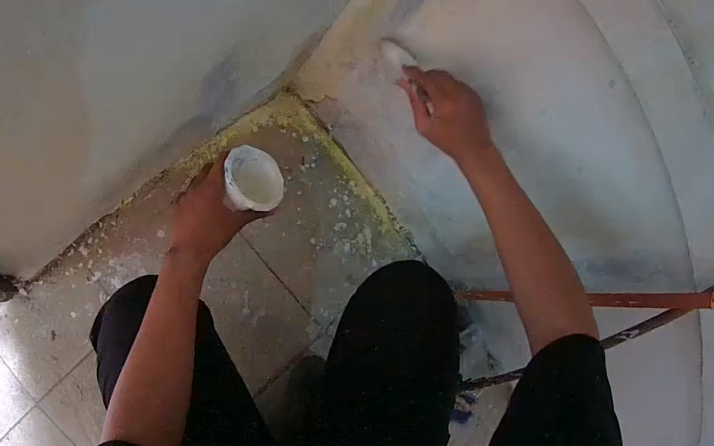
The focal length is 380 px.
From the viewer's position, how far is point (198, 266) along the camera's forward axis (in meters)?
0.428

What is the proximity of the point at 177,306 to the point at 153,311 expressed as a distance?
0.029 metres

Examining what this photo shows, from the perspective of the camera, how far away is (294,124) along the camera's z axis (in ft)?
2.901

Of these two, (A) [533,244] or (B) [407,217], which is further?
(B) [407,217]

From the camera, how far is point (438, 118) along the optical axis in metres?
0.454

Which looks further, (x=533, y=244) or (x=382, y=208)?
(x=382, y=208)

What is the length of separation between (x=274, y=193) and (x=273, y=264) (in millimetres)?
347

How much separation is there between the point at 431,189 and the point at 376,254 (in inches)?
9.24

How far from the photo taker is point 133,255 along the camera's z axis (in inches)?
26.45

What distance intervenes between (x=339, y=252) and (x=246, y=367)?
0.339 m

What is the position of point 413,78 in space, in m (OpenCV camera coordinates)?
(0.078, -0.189, 0.470)

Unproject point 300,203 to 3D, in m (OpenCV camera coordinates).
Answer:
(-0.128, -0.045, 0.862)

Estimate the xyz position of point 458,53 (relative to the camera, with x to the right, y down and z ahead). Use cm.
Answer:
(15.6, -24.9, 50.8)

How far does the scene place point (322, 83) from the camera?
790 mm

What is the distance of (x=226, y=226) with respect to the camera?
479 millimetres

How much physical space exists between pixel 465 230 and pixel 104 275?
76.8 centimetres

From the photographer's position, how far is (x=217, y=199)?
1.549 ft

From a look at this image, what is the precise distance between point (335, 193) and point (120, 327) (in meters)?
0.589

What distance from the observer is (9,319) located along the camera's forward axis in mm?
515

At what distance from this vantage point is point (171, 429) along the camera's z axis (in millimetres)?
316
